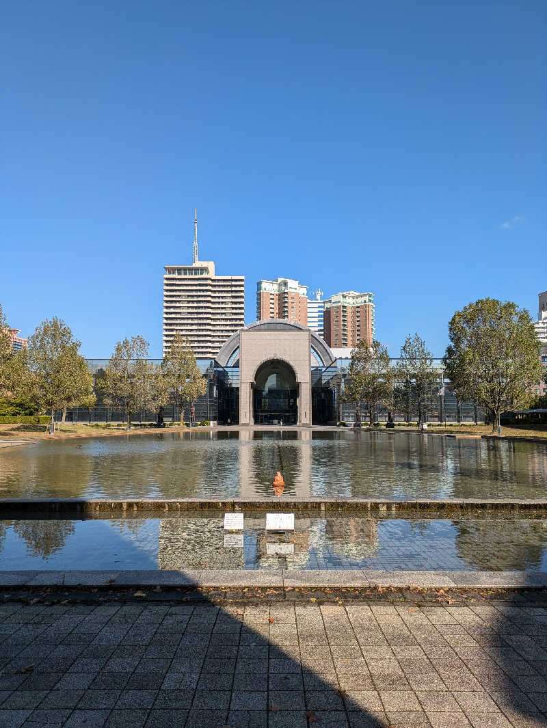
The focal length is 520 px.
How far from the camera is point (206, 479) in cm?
1933

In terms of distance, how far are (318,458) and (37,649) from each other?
2315 cm

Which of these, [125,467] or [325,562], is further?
[125,467]

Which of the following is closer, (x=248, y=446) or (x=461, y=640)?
(x=461, y=640)

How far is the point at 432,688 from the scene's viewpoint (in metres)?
4.80

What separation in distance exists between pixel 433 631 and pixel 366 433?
5630 centimetres

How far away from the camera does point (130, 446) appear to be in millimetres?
36688

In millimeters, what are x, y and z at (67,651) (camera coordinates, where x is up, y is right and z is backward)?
(-3120, -2240, -5598)

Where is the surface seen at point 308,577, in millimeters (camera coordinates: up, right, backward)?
(-3191, 525, -7684)

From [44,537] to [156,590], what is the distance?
17.1 ft

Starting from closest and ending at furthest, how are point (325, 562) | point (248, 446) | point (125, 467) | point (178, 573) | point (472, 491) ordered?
1. point (178, 573)
2. point (325, 562)
3. point (472, 491)
4. point (125, 467)
5. point (248, 446)

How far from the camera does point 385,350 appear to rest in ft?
240

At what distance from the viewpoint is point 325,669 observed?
16.9ft

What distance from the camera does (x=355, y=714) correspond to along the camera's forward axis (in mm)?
4398

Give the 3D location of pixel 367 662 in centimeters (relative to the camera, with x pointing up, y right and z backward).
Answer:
(-307, 97, -530)

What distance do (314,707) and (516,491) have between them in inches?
579

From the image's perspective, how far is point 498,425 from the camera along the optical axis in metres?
50.5

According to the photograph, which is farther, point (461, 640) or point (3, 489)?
point (3, 489)

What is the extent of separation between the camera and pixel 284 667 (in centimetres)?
520

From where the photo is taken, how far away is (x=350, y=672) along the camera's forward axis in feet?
16.6

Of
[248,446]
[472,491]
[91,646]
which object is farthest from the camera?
[248,446]

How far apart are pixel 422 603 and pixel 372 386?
209ft

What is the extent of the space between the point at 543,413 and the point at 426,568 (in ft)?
227
